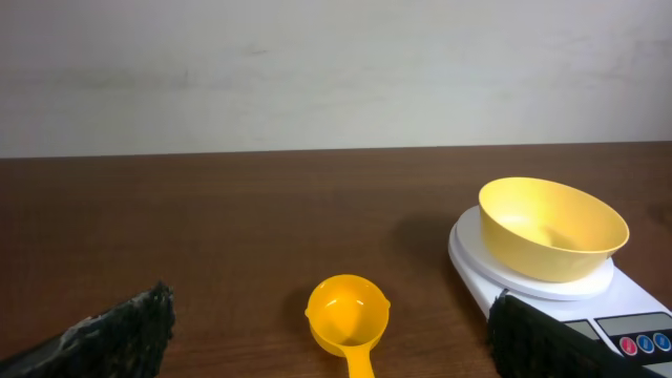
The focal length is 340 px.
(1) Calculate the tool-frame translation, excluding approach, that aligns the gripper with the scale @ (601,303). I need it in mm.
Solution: Move the gripper 229 mm to the right and 145 mm down.
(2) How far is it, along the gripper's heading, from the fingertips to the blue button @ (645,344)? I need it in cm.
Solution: 11.2 cm ahead.
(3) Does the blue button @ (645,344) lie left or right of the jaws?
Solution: Easy: right.
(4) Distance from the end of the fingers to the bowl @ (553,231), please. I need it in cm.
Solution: The bowl @ (553,231) is 33.8 cm away.
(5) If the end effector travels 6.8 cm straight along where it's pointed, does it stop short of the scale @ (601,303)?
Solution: Yes.
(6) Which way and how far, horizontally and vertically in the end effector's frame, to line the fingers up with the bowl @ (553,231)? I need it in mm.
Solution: To line the gripper up with the bowl @ (553,231) in its own frame, it should move 224 mm to the right and 119 mm down.
